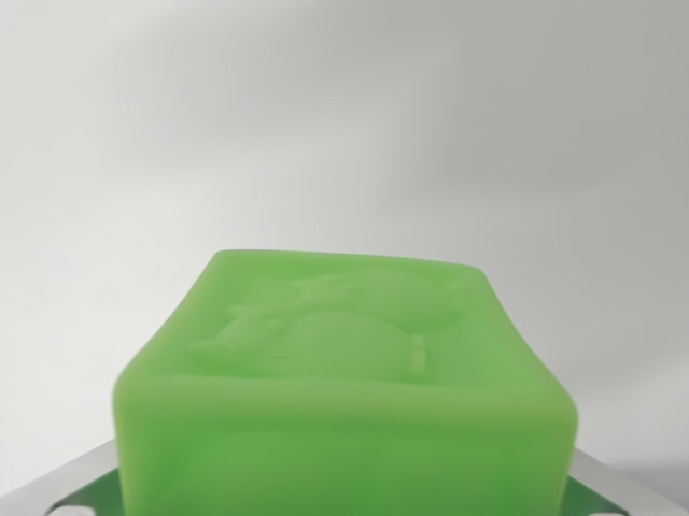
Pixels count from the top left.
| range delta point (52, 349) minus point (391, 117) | 1.2 inches |
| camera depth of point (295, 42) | 7.4 inches |
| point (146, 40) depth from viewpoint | 7.4 inches |
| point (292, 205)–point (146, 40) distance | 2.9 inches |
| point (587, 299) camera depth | 8.4 inches |
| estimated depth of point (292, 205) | 8.1 inches |
